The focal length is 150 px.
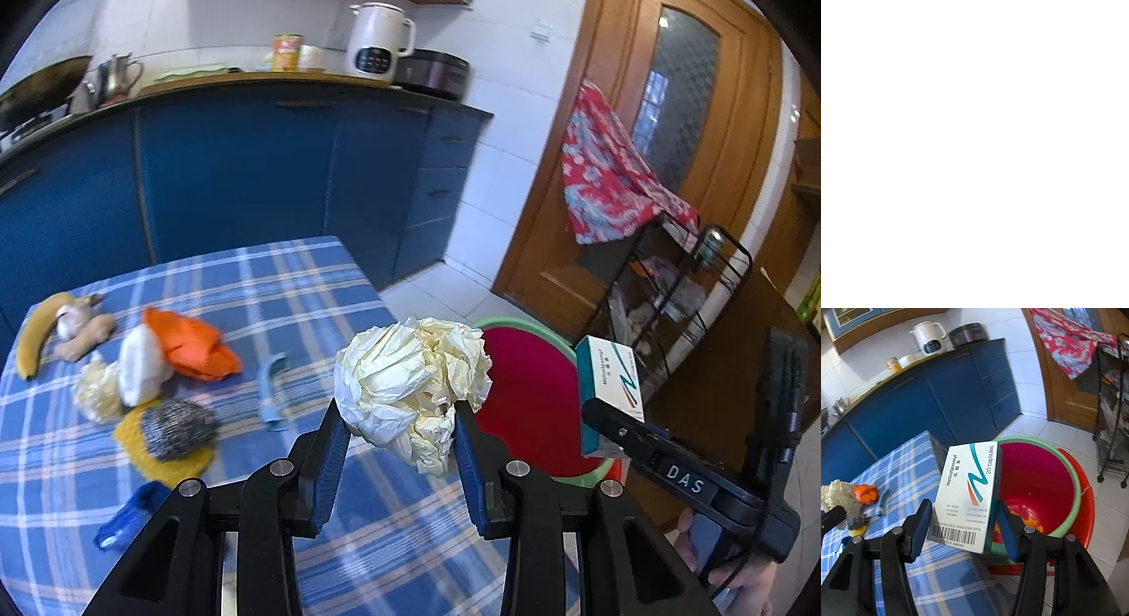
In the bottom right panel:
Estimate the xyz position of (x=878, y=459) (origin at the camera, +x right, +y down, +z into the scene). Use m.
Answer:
(-0.510, -0.017, 0.647)

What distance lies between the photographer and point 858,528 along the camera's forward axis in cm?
22.7

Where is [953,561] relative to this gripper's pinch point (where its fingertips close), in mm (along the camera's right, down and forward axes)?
(-19, 94, 33)

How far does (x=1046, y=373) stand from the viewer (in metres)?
0.868

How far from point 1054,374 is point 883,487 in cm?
122.6

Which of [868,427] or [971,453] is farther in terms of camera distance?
[868,427]

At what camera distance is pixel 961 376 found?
809 millimetres

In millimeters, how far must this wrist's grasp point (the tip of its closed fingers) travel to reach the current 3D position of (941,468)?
223

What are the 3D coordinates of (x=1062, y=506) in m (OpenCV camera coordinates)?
(0.201, 0.101, 0.280)

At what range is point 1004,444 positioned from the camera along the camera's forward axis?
332 mm

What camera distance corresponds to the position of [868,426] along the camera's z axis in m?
0.557

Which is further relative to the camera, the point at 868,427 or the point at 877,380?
the point at 877,380

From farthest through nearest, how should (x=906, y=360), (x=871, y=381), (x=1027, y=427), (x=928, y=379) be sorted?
(x=1027, y=427) → (x=871, y=381) → (x=906, y=360) → (x=928, y=379)

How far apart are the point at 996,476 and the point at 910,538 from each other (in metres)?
0.075

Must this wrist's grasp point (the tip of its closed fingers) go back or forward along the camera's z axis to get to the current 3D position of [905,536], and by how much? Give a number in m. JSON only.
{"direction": "back", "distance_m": 0.060}

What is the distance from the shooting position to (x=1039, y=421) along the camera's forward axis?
1.222 m

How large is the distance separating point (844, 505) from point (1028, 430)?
4.199 ft

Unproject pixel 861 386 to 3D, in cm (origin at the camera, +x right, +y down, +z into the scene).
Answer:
(-87.3, -60.6, 76.0)

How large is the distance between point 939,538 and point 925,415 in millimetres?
772

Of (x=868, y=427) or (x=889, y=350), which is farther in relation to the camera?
(x=889, y=350)

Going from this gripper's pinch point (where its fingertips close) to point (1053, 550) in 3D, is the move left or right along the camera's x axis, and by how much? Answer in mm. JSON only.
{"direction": "right", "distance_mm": 54}

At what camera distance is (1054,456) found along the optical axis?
0.904 ft

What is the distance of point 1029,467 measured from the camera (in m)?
0.347

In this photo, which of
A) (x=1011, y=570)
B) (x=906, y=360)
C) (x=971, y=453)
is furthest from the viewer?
(x=906, y=360)

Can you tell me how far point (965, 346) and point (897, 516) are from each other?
987 millimetres

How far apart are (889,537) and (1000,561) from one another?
1.333 feet

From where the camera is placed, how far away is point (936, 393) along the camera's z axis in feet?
2.445
